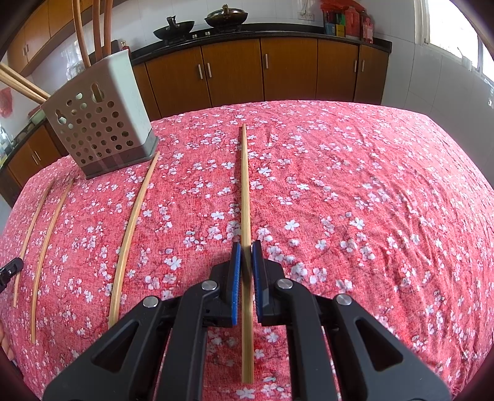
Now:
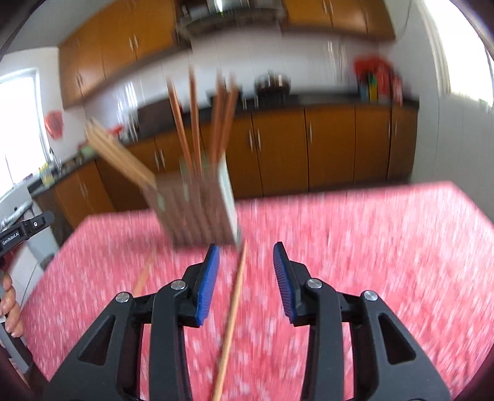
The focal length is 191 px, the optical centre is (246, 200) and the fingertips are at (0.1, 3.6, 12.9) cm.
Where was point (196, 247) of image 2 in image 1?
[108, 171]
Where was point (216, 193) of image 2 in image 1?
[108, 86]
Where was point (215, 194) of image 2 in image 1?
[107, 88]
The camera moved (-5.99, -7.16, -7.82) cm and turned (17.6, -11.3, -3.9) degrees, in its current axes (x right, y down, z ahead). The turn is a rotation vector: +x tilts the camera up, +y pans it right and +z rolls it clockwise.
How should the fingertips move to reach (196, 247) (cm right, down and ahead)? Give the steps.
Same point in image 1: (108, 171)
Lens distortion: too large to triangulate
Depth by eye ≈ 32.1 cm
Right of the camera ≈ -8.7 cm
Down from the camera ≈ 8.2 cm
Offset = (right, down, depth) - fingertips = (-8.7, 8.2, 32.1) - (0.1, 3.6, 12.9) = (-8.8, 4.6, 19.2) cm
Would the fingertips close on that exact spot? no
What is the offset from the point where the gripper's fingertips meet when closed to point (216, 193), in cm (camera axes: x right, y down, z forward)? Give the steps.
Same point in image 1: (108, 86)
Lens distortion: too large to triangulate
Depth by eye ≈ 25.7 cm
Right of the camera = (x - centre x) × depth / focal length = (216 - 246) × 25.7 / 191 = -4.0 cm
Down from the camera = (y - centre y) × depth / focal length = (193 - 200) × 25.7 / 191 = -0.9 cm
Offset = (right, down, depth) - fingertips = (-4.0, -0.9, 25.7) - (0.1, 3.6, 12.9) = (-4.1, -4.5, 12.8) cm
Would the fingertips close on that exact spot? no
